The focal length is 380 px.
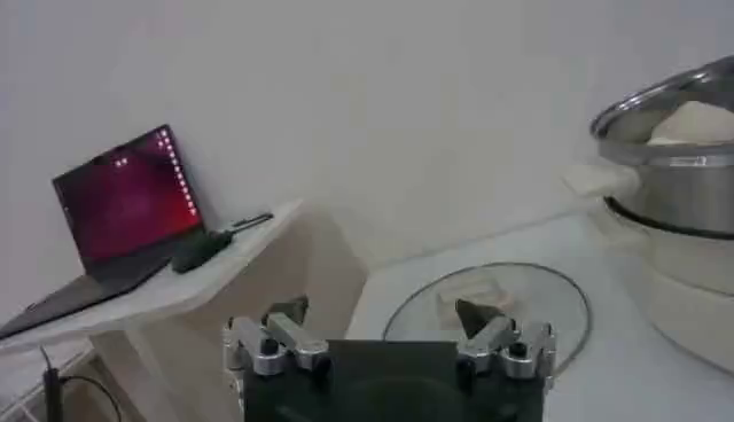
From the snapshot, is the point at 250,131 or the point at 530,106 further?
the point at 250,131

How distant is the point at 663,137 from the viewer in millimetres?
407

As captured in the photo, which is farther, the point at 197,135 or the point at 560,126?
the point at 197,135

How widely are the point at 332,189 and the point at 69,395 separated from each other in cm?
100.4

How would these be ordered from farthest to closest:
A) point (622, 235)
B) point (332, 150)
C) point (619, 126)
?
point (332, 150) > point (619, 126) > point (622, 235)

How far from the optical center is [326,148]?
763 mm

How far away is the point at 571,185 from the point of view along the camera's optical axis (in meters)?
0.338

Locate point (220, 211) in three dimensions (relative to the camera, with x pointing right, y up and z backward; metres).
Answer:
(-0.329, 0.000, -0.864)

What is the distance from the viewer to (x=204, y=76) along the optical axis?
767 mm

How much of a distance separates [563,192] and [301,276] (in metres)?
0.580

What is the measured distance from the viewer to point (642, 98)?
0.423 metres

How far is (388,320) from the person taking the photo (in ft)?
2.049

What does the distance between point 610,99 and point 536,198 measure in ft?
0.664

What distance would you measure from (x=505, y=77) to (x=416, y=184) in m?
0.246

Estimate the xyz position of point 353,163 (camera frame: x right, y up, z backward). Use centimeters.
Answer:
(-2.1, 9.6, -76.1)

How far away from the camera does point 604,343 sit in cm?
40.9

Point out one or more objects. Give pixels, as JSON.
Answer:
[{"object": "cover", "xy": [487, 301]}]

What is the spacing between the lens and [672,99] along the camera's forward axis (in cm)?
42.3
